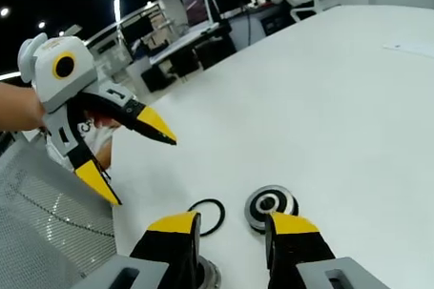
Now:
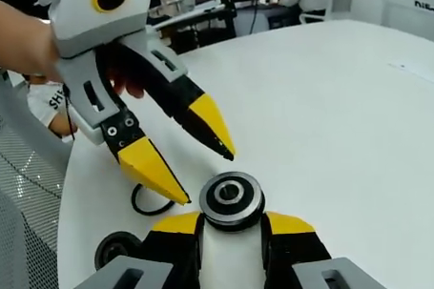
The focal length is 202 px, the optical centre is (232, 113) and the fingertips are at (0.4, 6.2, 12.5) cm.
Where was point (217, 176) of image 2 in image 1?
[256, 191]
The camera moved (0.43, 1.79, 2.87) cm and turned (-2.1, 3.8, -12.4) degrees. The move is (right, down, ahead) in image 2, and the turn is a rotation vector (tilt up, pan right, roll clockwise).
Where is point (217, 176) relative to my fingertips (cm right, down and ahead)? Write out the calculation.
Same point in image 1: (256, 191)
Lens distortion: small
Without the rotation = (256, 191) rotated by (2.1, -3.8, 12.4) degrees = (226, 184)
Parallax in x = 226 - 217 = 9 px, too small to triangulate
Estimated depth ≈ 14.0 cm
Right of the camera ≈ -1.0 cm
Down from the camera ≈ 4.6 cm
From the fingertips = (right, down, depth) - fingertips = (-1.0, 4.6, 14.0) - (0.4, 6.2, 12.5) = (-1.4, -1.6, 1.5) cm
Between the fingers? maybe
